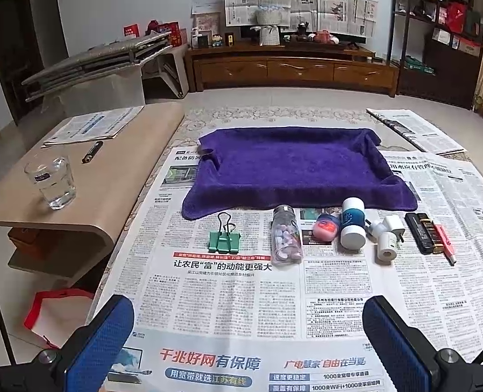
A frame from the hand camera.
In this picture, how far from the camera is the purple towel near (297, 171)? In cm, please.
About 49.3 centimeters.
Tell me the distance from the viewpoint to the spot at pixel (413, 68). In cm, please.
About 194.1 centimeters.
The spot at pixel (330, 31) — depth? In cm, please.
About 191.8 centimeters.
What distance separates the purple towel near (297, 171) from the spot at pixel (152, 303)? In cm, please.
About 33.4 centimeters.
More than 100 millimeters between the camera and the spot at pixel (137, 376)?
Yes.
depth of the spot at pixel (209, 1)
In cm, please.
About 205.6 centimeters.
